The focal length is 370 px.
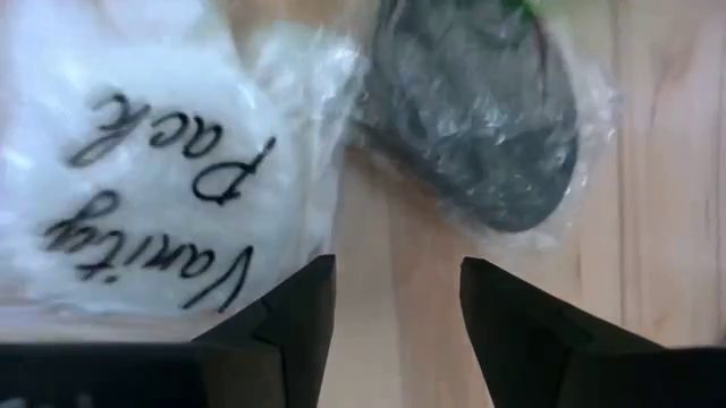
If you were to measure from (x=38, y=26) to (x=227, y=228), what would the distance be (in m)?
0.055

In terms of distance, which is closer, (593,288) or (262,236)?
(262,236)

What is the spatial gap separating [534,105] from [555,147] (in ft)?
0.056

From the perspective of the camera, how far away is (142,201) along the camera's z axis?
0.258 ft

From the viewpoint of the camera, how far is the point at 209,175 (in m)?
0.082

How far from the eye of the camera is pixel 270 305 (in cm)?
7.2

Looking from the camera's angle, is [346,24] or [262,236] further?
[346,24]

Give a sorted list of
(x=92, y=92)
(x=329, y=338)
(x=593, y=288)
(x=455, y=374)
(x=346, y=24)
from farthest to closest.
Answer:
(x=593, y=288) > (x=455, y=374) > (x=346, y=24) > (x=329, y=338) > (x=92, y=92)

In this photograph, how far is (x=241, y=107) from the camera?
82 millimetres

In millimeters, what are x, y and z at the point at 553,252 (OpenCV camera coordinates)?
(79, 19, 153)

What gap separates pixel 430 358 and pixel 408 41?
0.358 ft

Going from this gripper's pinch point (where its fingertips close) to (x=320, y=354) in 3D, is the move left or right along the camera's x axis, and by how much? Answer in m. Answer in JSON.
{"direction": "left", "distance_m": 0.021}

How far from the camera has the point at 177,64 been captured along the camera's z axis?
0.260 ft

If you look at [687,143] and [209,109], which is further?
[687,143]

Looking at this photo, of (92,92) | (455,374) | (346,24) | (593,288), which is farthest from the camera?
(593,288)

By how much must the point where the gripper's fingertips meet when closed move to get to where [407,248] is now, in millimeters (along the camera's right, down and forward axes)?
(5, -3, 21)

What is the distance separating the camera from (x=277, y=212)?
0.292ft

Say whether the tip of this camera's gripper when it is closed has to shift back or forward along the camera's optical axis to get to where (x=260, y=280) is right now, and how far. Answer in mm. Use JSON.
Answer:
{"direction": "back", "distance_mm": 19}

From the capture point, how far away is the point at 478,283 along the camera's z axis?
0.090m

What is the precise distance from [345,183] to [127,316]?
7.0cm

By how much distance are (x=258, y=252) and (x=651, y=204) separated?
182 millimetres

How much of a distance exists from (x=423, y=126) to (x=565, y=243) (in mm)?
89

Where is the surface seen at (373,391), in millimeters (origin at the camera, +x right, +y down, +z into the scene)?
(3, 65, 128)

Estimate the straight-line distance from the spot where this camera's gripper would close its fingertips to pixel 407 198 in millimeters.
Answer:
30

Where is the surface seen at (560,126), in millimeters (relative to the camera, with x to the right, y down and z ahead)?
(70, -28, 130)

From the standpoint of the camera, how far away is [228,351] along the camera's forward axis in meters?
0.041

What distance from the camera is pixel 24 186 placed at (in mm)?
73
